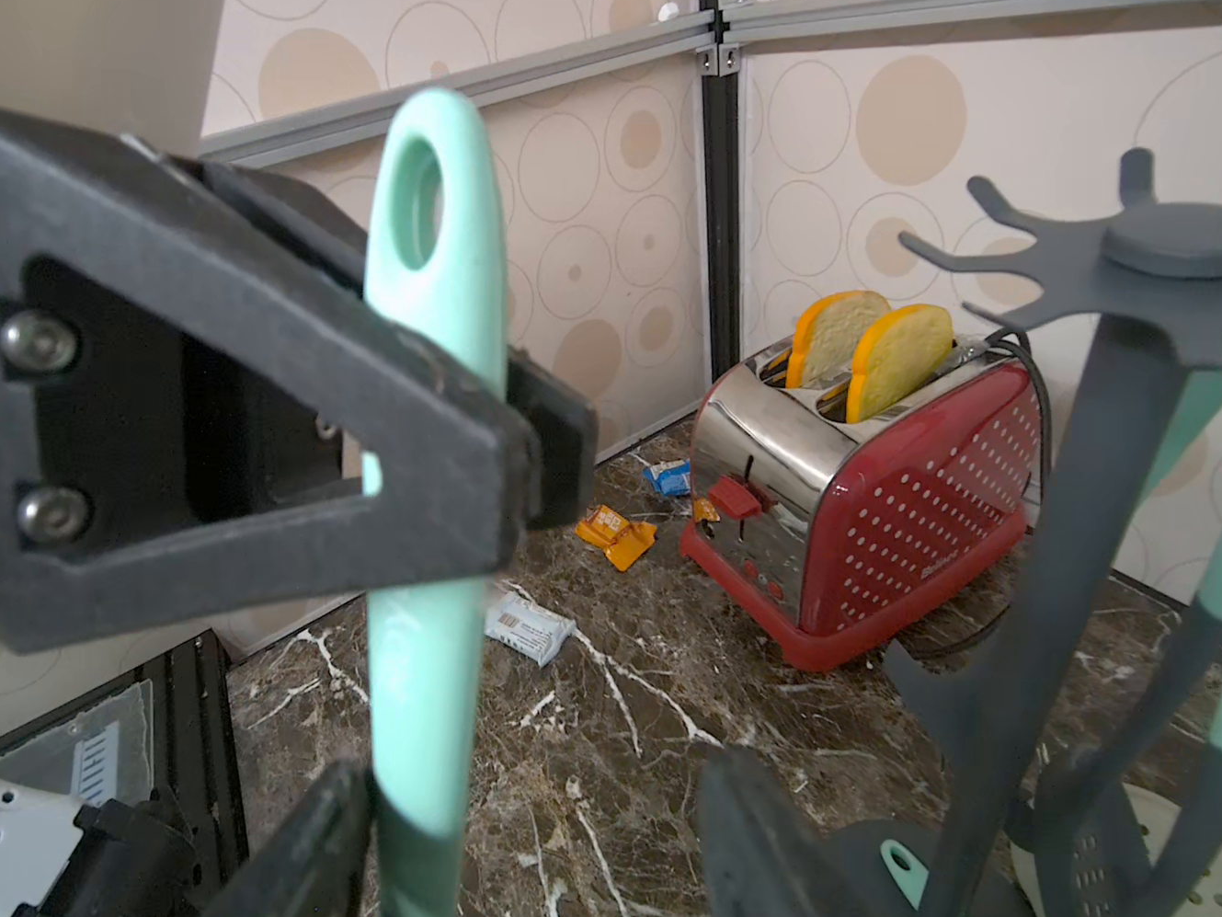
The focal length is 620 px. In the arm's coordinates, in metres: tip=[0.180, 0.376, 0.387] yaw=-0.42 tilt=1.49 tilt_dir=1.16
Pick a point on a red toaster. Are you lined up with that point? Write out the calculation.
Red toaster: pixel (864, 513)
Spot straight below the gripper: (543, 783)
Offset right in the image: about 0.193 m
Offset up in the image: about 0.286 m
Image right, in the arm's axes = (cos(yaw), sin(yaw)) = (cos(-0.42), sin(-0.42)) = (0.913, -0.408)
Image up, in the arm's axes = (-sin(yaw), cos(yaw)) = (0.408, 0.913)
Move = offset right * image right + offset up * image up = 0.193 * (0.913, -0.408) + 0.286 * (0.408, 0.913) = (0.293, 0.182) m
Goal = tip + move = (0.180, 0.376) + (0.293, 0.182) = (0.473, 0.558) m
Distance to move = sqrt(0.293^2 + 0.182^2) = 0.345 m
Lined up (within 0.02 m)? 0.345 >= 0.02, so no
